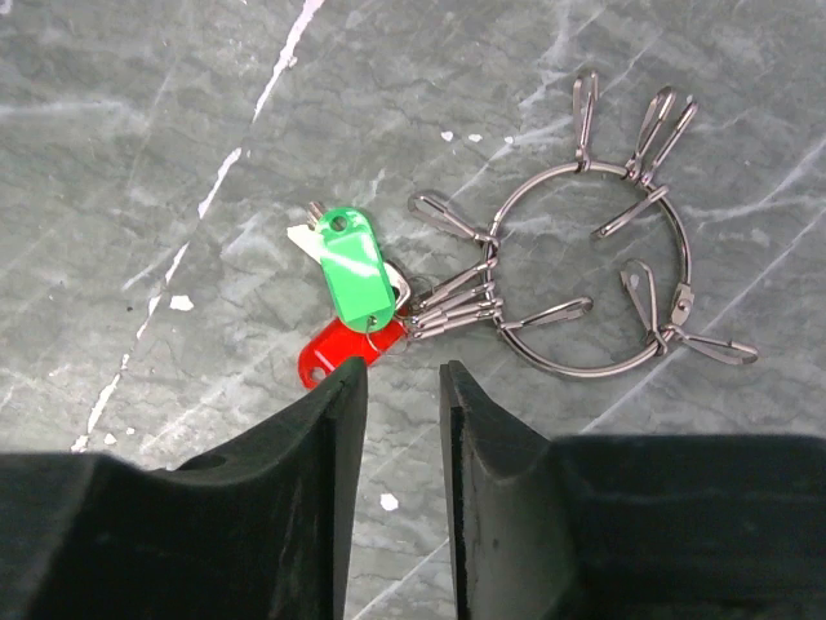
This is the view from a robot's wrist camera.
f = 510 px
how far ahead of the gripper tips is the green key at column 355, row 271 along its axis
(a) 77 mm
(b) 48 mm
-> (b) 48 mm
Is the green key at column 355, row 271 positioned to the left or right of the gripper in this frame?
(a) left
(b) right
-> (a) left
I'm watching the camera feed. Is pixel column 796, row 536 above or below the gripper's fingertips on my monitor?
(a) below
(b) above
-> (a) below
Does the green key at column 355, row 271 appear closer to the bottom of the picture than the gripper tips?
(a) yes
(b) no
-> (b) no
